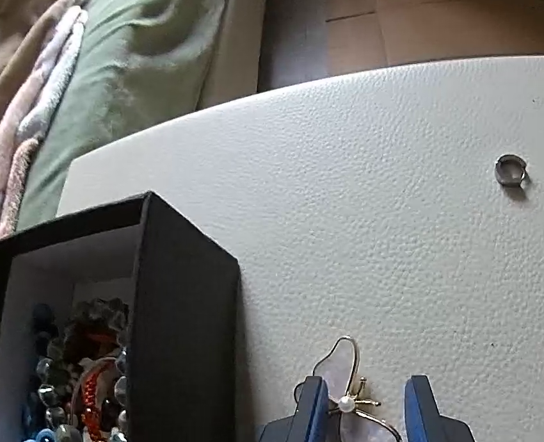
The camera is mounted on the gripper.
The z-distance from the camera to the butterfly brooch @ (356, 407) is 112 millimetres.
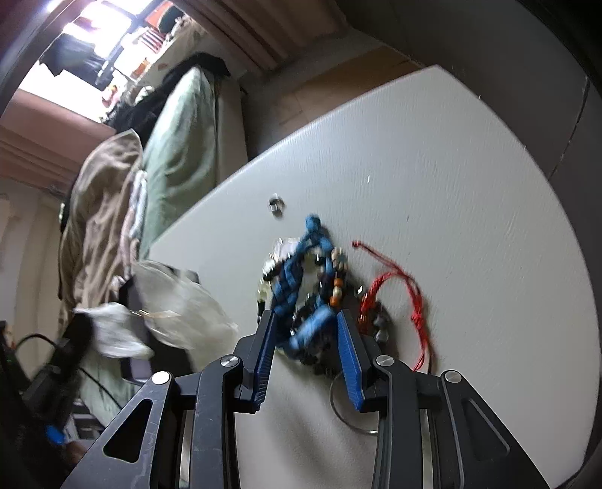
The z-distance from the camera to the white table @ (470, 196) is 106 millimetres.
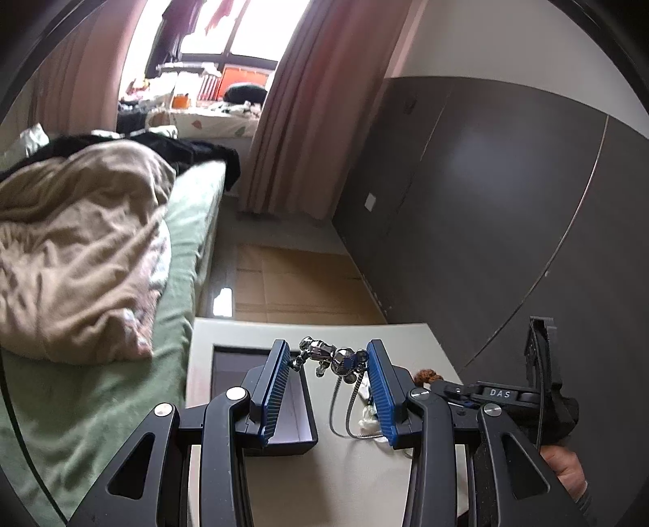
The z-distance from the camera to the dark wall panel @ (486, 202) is 680 millimetres.
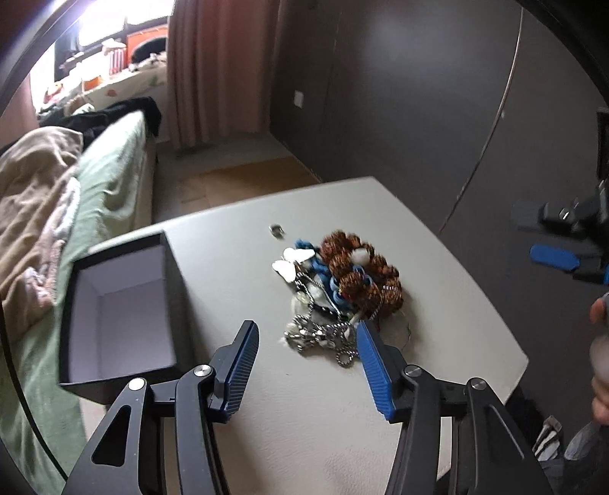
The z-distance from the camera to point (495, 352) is 177 millimetres.
